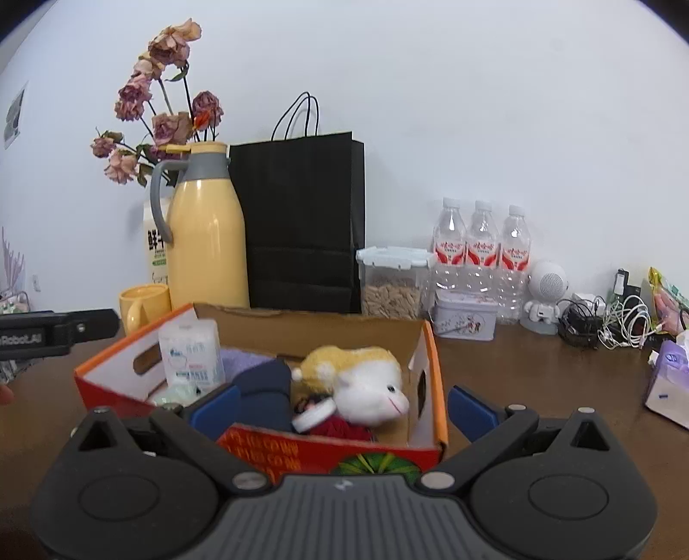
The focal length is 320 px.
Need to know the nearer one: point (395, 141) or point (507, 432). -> Point (507, 432) is closer to the camera.
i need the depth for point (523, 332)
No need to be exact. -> It's roughly 21 inches from the lens.
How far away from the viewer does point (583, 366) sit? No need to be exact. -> It's about 16 inches away.
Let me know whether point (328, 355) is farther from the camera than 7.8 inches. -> Yes.
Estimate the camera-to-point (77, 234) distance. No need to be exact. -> Roughly 33 inches.
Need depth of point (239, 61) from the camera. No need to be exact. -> I'd estimate 22 inches.
